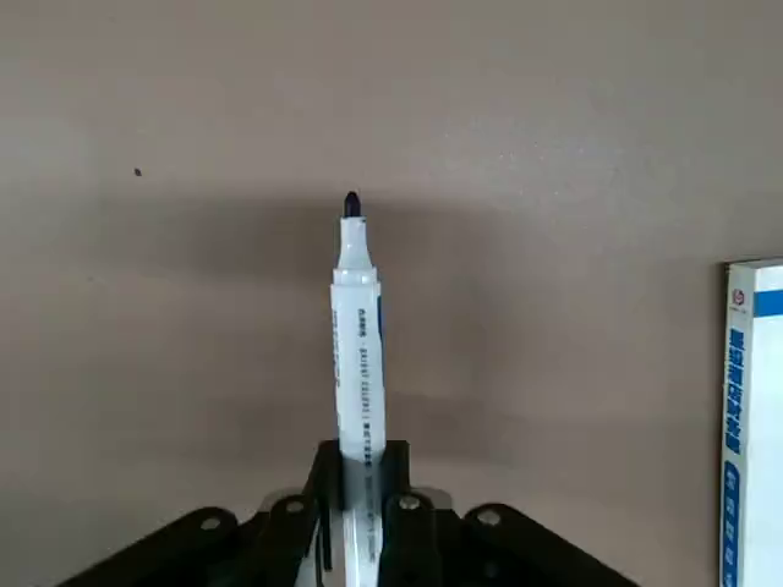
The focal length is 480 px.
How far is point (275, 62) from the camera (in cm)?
17.7
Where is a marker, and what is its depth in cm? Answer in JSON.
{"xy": [355, 286], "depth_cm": 13.3}
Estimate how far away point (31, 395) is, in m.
0.210
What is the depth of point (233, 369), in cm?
19.9
